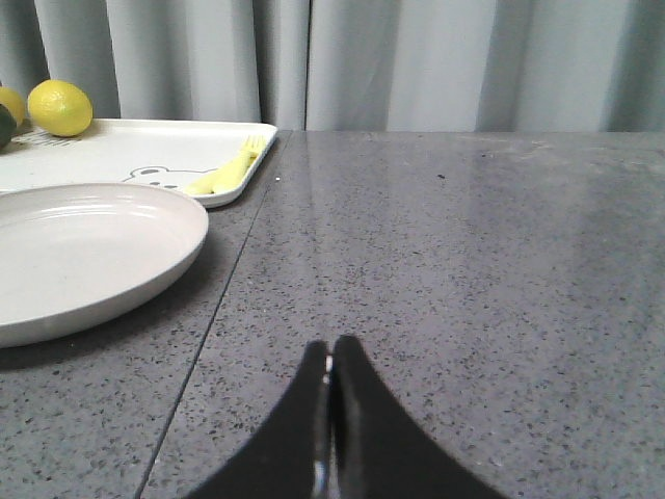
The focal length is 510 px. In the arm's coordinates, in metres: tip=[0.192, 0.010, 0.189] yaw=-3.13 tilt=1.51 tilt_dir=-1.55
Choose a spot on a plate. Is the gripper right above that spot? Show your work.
Plate: at (88, 250)
Where the gripper would land: below the picture
Error right in the picture ≈ -0.173 m
Error up in the picture ≈ 0.224 m
Picture right, in the arm's axes = (cos(yaw), sin(yaw)) = (cos(-3.13), sin(-3.13)) = (-1.000, -0.012)
Picture up, in the arm's axes = (-sin(yaw), cos(yaw)) = (0.012, -1.000)
Move = error right * picture right + error up * picture up = -0.173 * (-1.000, -0.012) + 0.224 * (0.012, -1.000) = (0.176, -0.222) m
Goal = tip + move = (0.192, 0.010) + (0.176, -0.222) = (0.368, -0.212) m
Distance to move = sqrt(0.176^2 + (-0.222)^2) = 0.283 m
Lined up (within 0.02 m)? 0.283 >= 0.02, so no
